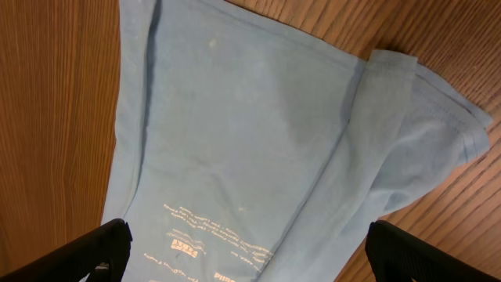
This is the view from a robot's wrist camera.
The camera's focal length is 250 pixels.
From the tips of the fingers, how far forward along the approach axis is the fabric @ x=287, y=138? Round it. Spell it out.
Six inches.

